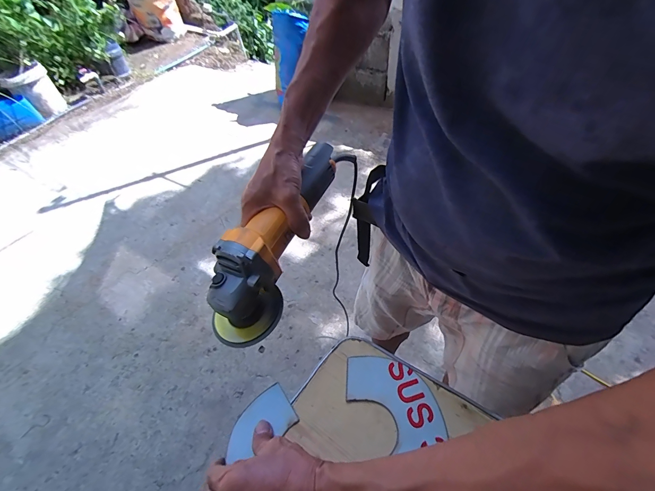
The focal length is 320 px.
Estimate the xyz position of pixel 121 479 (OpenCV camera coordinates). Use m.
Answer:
(-0.614, 0.698, 0.962)

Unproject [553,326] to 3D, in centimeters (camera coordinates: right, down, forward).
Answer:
(23.4, 8.4, 33.3)

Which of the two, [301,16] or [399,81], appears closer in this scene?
[399,81]

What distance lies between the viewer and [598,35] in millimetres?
135

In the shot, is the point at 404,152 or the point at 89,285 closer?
the point at 404,152

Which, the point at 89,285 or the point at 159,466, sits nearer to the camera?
the point at 159,466

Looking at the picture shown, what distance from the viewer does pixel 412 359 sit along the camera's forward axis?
1.153m

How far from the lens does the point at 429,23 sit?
0.655 ft

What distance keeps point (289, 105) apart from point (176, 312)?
1.181m

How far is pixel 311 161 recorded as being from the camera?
0.458m

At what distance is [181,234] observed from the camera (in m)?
1.617

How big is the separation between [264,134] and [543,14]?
7.438ft

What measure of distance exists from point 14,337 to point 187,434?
2.917 feet

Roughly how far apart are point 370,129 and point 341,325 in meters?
1.365

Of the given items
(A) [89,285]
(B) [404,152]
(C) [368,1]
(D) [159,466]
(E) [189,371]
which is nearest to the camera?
(B) [404,152]

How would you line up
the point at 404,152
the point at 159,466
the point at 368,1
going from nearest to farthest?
the point at 404,152, the point at 368,1, the point at 159,466

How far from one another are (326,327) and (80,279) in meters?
1.169

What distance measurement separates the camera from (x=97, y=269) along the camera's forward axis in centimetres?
152.0

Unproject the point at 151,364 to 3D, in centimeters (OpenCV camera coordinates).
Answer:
(-65.1, 44.1, 119.4)

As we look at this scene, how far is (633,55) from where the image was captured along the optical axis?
13.2cm

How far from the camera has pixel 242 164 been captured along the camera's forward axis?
1.924m

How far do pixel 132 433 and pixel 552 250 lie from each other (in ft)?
4.220

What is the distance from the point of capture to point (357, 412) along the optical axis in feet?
1.283
